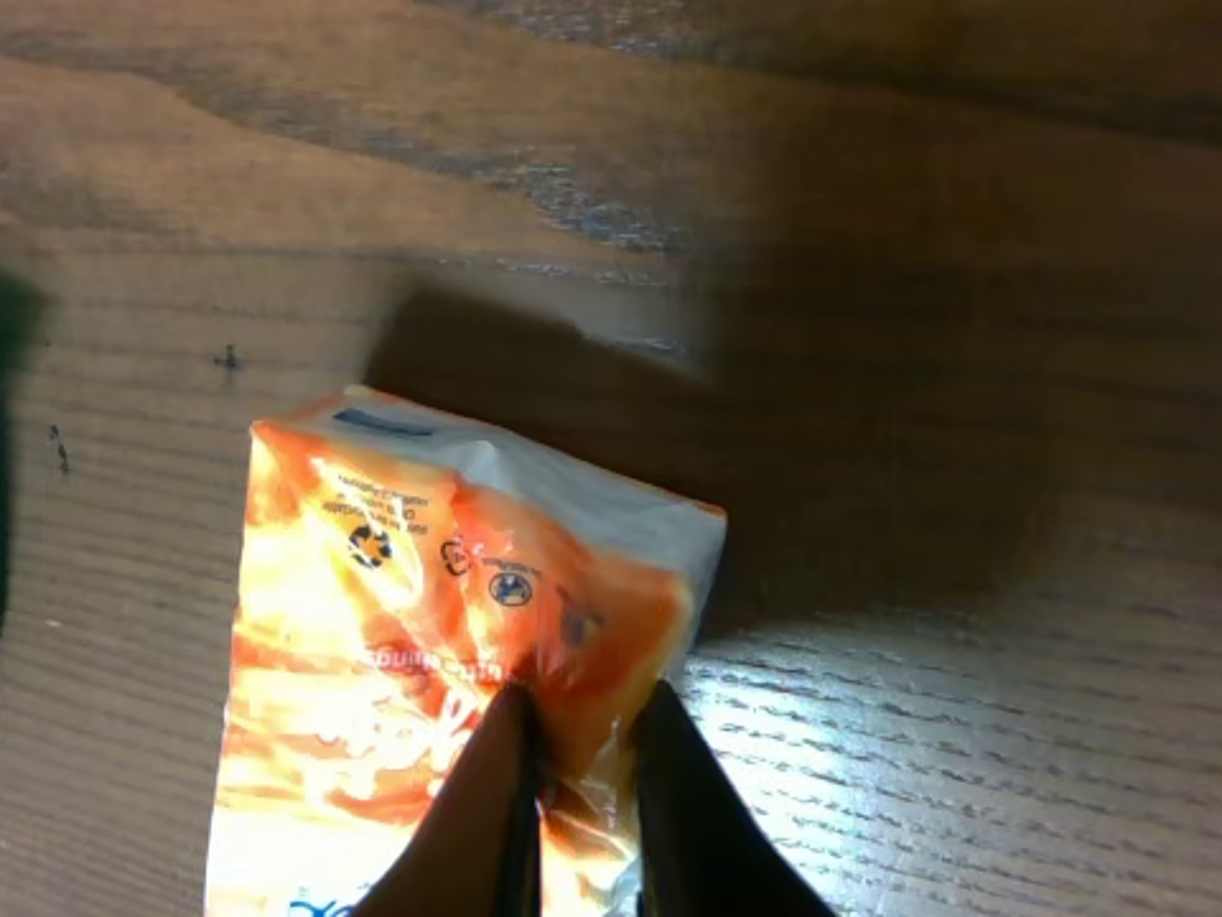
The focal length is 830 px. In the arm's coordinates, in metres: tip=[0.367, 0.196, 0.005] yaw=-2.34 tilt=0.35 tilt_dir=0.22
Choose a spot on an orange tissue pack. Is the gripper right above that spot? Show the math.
Orange tissue pack: pixel (464, 564)
Going straight down, the gripper lands at: (566, 758)
Error right in the image ≈ -0.010 m
Error up in the image ≈ 0.024 m
Image right, in the arm's axes = (cos(yaw), sin(yaw)) = (cos(-2.34), sin(-2.34)) = (-0.696, -0.718)
Image up, in the arm's axes = (-sin(yaw), cos(yaw)) = (0.718, -0.696)
Move = error right × image right + error up × image up = -0.010 × (-0.696, -0.718) + 0.024 × (0.718, -0.696) = (0.024, -0.010) m
Goal = tip + move = (0.367, 0.196) + (0.024, -0.010) = (0.391, 0.186) m
Distance to move = √(0.024² + (-0.010)²) = 0.026 m
Lined up (within 0.02 m)? 0.026 ≥ 0.02, so no
